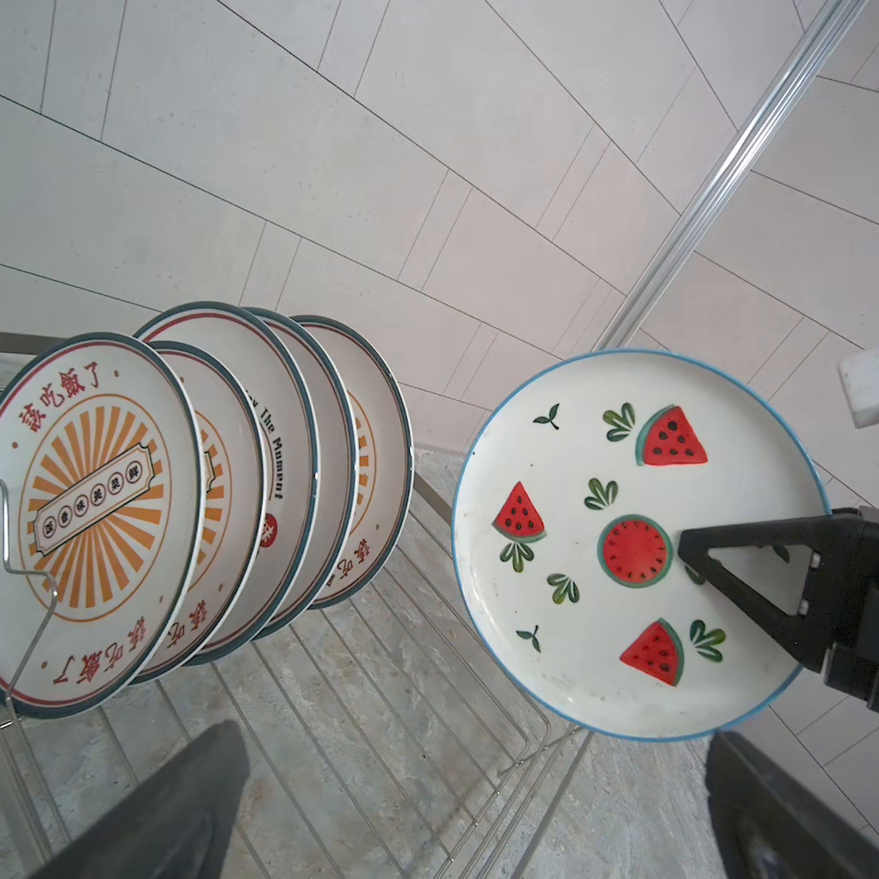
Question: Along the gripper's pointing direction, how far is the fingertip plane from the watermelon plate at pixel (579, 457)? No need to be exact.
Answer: ~21 cm

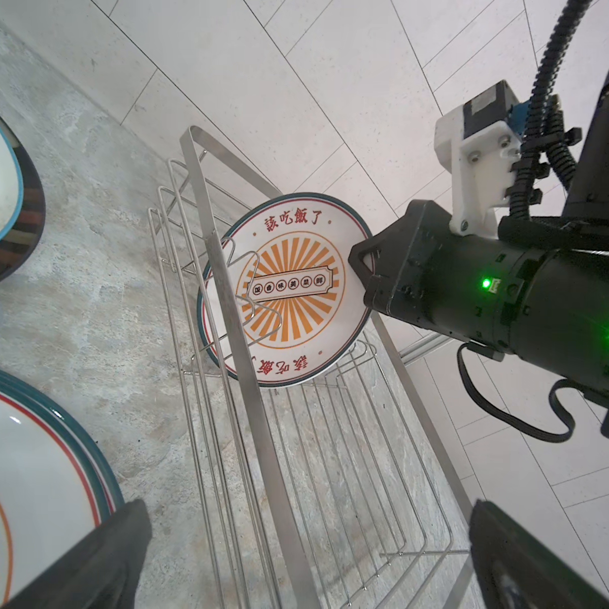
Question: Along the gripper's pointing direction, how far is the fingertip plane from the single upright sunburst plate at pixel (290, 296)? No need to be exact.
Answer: ~23 cm

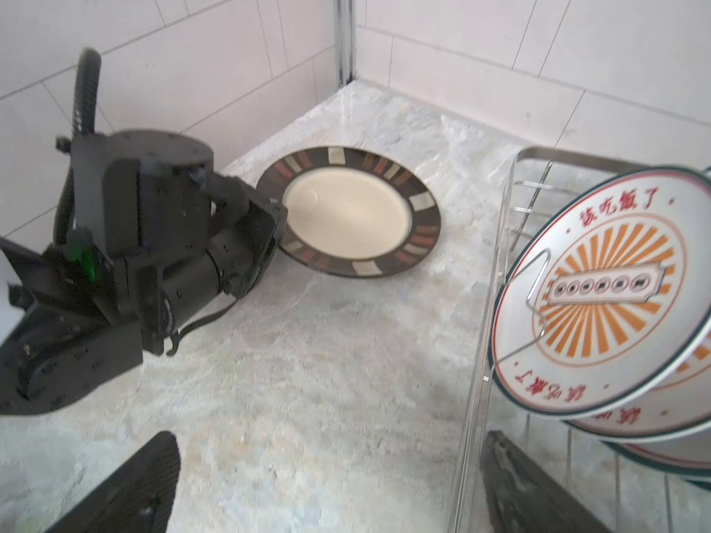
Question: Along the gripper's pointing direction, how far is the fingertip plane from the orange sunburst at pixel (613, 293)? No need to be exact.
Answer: ~13 cm

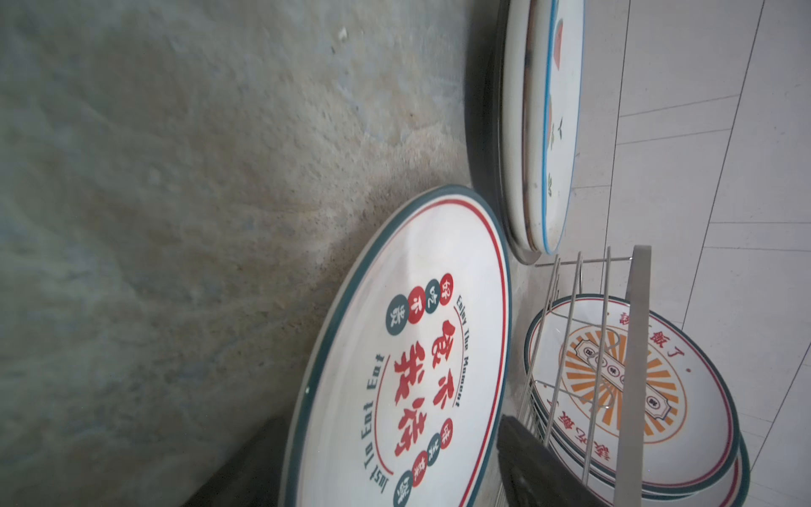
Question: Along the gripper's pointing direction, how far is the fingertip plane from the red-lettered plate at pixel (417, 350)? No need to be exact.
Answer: ~6 cm

